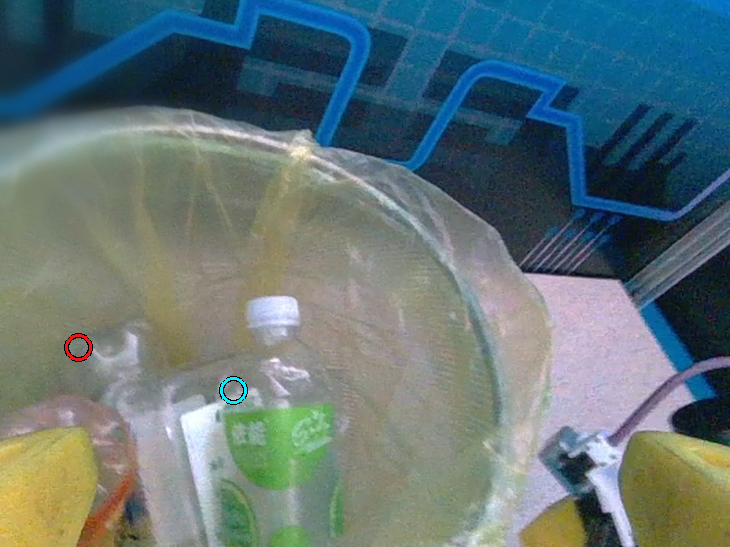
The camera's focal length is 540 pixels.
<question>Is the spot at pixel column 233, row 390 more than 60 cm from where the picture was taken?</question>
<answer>No</answer>
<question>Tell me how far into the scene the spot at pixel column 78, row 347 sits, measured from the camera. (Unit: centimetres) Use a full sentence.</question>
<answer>The range from the camera to the spot at pixel column 78, row 347 is 33.6 cm.</answer>
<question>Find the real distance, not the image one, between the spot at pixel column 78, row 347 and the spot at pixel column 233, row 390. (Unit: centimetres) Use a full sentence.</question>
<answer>In the real scene, the spot at pixel column 78, row 347 and the spot at pixel column 233, row 390 are separated by 11.7 cm, point to point.</answer>
